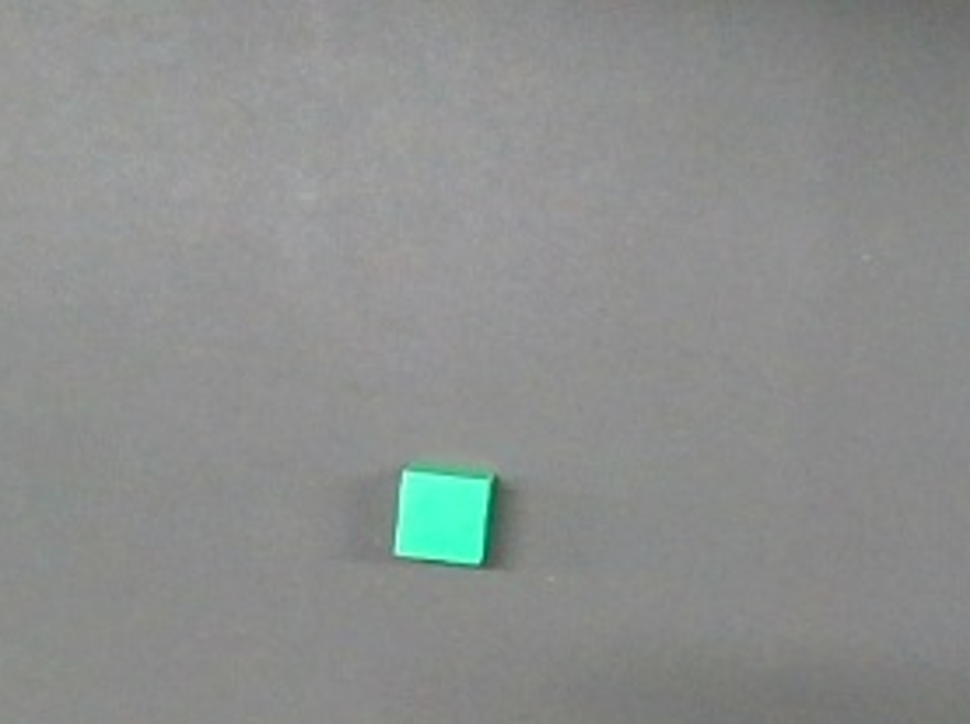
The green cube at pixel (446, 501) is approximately 4 centimetres in width.
